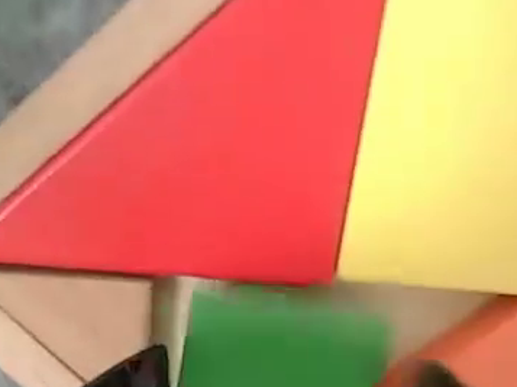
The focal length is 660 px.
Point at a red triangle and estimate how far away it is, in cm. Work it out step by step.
Location: (213, 171)
Edges: (156, 65), (335, 265)
Size in pixels = √((335 − 156)² + (265 − 65)²) = 268 px
True size ≈ 4.7 cm
Distance from the camera = focal length × true size ÷ size in pixels = 660 × 4.7 ÷ 268 = 11.6 cm
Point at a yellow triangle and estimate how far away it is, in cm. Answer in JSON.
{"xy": [494, 187], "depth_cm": 11.5}
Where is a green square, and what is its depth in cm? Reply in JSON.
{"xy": [281, 368], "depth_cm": 12.3}
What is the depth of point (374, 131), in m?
0.110
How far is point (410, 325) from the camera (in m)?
0.132
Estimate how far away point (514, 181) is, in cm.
11.4
